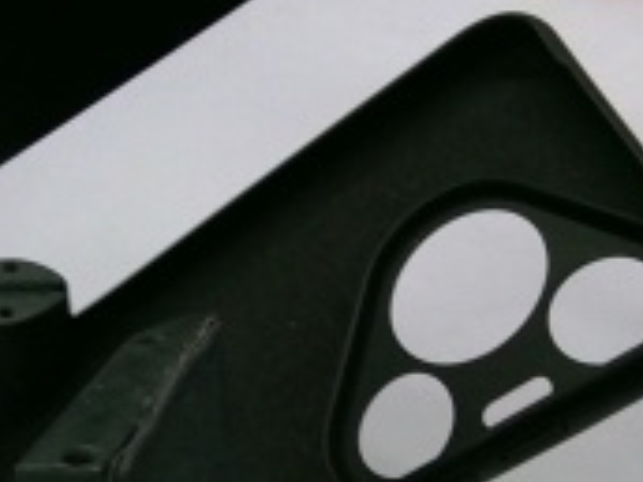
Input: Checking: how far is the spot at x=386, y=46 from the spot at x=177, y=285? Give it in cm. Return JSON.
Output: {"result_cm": 32.5}
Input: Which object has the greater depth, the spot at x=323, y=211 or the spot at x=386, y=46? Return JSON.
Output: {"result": "spot at x=386, y=46"}
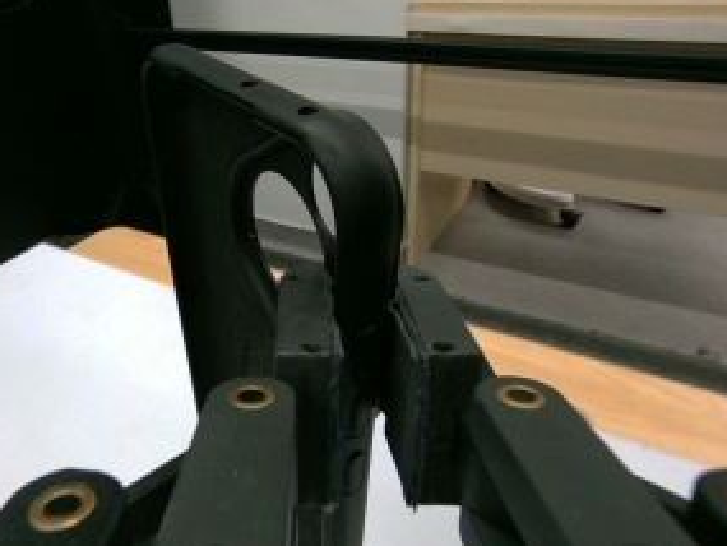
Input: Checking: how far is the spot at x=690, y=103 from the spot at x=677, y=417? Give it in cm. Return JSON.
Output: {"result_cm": 98.6}
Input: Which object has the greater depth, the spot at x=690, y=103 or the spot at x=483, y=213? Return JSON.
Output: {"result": "spot at x=483, y=213"}
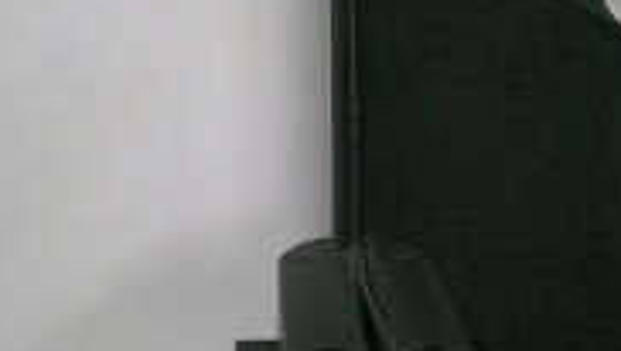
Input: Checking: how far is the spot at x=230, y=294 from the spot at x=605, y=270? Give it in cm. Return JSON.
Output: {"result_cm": 6.2}
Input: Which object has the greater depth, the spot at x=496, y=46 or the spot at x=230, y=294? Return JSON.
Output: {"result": "spot at x=496, y=46"}
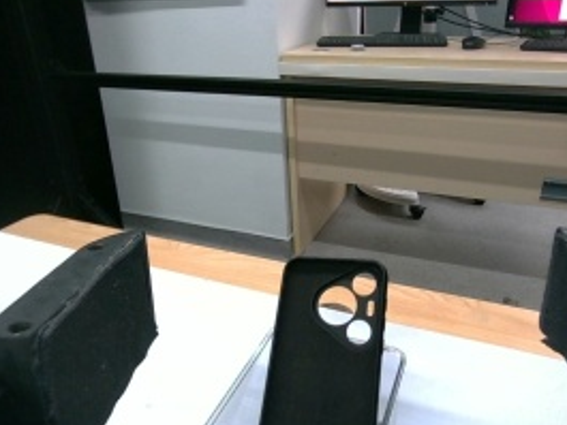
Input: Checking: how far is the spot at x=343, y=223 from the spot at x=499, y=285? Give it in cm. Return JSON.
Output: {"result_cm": 70.6}
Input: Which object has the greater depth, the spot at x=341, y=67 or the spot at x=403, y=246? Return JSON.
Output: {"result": "spot at x=403, y=246"}
